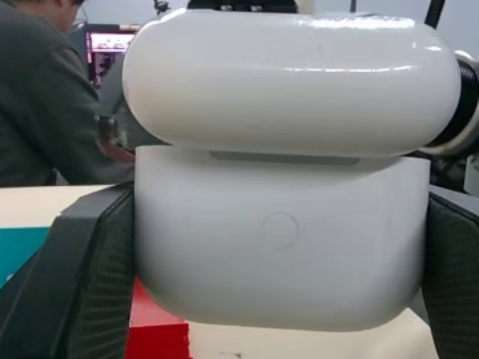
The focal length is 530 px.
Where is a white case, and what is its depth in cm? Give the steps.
Pixel: (277, 245)
Edges: (137, 233), (423, 247)
Apparent size = √((423 − 137)² + (247 − 233)²) = 286 px
Physical size ≈ 4.7 cm
Distance = focal length × physical size ÷ apparent size = 530 × 4.7 ÷ 286 = 8.7 cm
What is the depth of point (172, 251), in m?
0.085
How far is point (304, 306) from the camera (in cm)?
8.3
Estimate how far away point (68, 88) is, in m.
0.889
